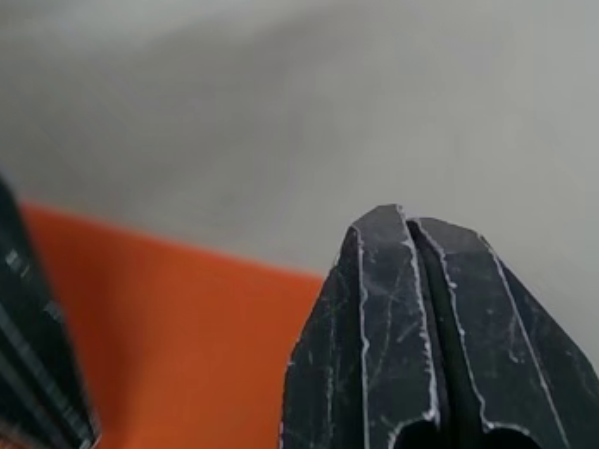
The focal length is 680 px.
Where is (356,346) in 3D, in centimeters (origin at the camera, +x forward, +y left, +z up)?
(6.6, -0.6, -1.2)

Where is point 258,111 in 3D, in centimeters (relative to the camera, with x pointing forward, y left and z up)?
(12.8, 0.8, 2.2)

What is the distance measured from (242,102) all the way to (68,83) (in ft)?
0.113

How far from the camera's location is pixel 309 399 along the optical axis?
0.065m

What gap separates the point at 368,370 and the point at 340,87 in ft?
0.261

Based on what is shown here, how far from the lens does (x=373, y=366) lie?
0.209ft

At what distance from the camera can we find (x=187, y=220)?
0.362ft

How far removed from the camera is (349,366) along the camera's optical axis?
0.065m

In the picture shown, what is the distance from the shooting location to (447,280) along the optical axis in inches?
2.84

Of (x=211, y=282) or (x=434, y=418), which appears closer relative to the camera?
(x=434, y=418)

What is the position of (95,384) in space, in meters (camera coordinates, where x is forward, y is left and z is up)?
(0.107, 0.030, -0.023)

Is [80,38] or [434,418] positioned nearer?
[434,418]

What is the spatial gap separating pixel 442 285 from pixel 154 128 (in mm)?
72

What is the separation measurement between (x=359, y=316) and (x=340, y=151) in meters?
0.056

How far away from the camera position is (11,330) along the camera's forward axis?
0.324 ft

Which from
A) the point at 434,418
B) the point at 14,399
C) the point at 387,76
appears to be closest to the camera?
the point at 434,418

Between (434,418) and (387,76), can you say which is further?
(387,76)

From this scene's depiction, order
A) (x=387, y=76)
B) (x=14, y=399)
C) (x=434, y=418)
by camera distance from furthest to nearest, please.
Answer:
1. (x=387, y=76)
2. (x=14, y=399)
3. (x=434, y=418)

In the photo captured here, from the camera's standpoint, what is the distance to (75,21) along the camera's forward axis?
0.146 m

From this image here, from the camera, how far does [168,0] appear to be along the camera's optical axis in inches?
5.93

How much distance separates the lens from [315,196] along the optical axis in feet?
0.374

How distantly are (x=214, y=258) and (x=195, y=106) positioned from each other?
32 millimetres
